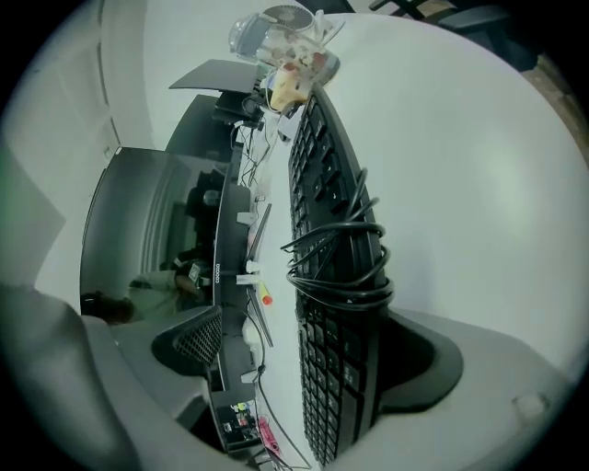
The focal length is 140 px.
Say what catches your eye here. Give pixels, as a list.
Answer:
- black cable (342, 286)

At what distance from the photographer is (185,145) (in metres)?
0.540

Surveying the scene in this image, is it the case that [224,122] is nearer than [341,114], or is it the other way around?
[341,114]

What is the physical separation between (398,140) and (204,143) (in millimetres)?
877

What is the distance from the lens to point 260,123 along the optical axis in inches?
16.19

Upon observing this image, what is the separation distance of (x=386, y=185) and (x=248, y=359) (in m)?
0.587

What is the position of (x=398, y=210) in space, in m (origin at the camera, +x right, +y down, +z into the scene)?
(0.080, -0.021, 0.092)

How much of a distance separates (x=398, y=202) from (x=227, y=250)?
429 mm

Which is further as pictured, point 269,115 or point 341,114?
point 269,115

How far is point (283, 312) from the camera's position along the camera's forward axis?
241 millimetres

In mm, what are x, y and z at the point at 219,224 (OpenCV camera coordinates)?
(-189, -33, 320)

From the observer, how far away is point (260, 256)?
0.366 metres

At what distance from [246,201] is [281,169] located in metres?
0.231

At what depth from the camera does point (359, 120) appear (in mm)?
120

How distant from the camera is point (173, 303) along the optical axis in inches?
8.84

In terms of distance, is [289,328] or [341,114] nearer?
[341,114]

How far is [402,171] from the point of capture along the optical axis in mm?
88

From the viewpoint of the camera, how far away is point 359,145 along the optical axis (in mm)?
123
